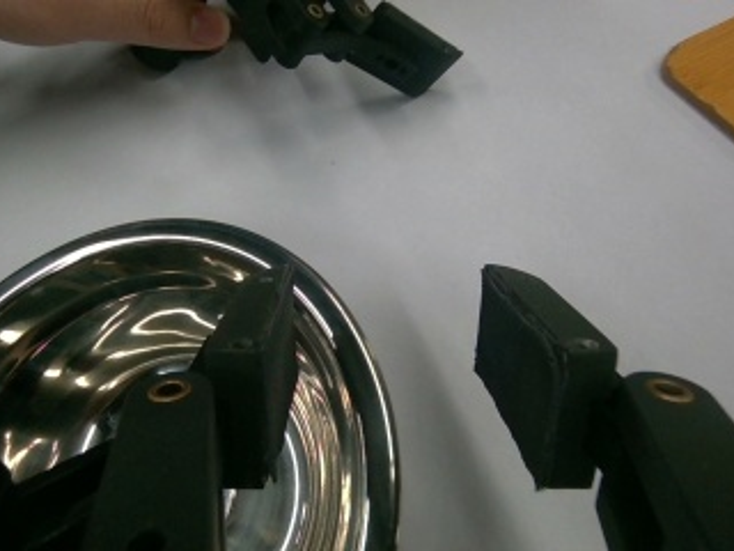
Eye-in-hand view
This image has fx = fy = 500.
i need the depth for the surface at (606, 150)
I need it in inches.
I'd estimate 7.0 in.

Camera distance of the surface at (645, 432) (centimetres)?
Roughly 6.2 cm.

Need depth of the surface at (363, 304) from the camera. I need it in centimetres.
I'd say 16.9 cm.

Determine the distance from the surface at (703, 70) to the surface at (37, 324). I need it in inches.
Somewhere around 9.4 in.

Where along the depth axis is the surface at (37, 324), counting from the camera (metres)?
About 0.146 m.

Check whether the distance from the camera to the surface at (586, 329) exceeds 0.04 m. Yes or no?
Yes

